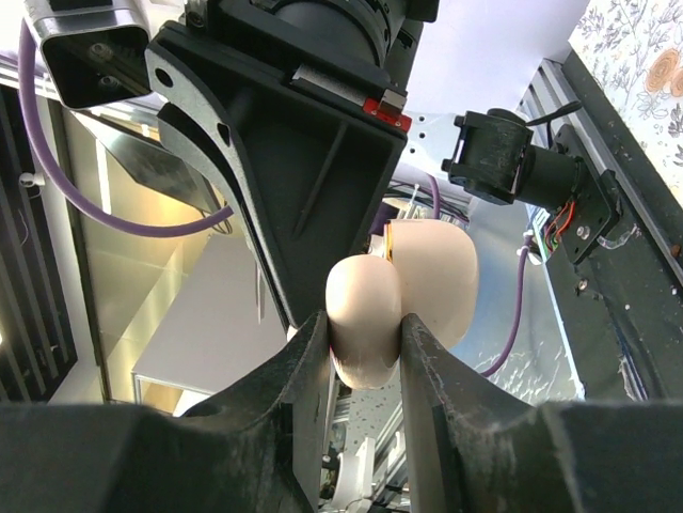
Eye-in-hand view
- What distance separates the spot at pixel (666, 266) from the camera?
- 1.1 ft
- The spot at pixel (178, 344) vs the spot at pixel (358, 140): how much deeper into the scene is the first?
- 6.9 ft
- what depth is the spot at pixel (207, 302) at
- 8.0 ft
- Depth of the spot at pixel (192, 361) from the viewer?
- 7.3 ft
